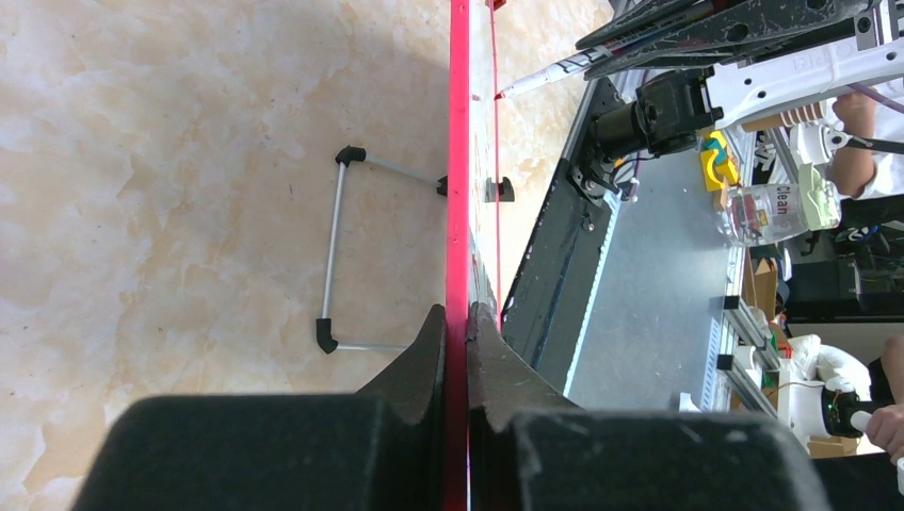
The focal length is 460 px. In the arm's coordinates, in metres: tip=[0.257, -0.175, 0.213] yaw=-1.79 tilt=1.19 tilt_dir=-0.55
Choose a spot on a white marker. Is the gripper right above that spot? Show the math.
White marker: pixel (569, 66)
Going straight down, the gripper lands at: (264, 332)
Gap right in the image ≈ 0.099 m
Gap up in the image ≈ 0.146 m
Image right, in the arm's axes = (cos(yaw), sin(yaw)) = (cos(-1.79), sin(-1.79)) = (-0.217, -0.976)
Image up, in the arm's axes = (-sin(yaw), cos(yaw)) = (0.976, -0.217)
Move = gap right · image right + gap up · image up = 0.099 · (-0.217, -0.976) + 0.146 · (0.976, -0.217) = (0.121, -0.128) m
Target = tip + move = (0.257, -0.175) + (0.121, -0.128) = (0.378, -0.303) m
Distance to move = √(0.121² + (-0.128)²) = 0.176 m
Lined up (within 0.02 m)? 0.176 ≥ 0.02, so no
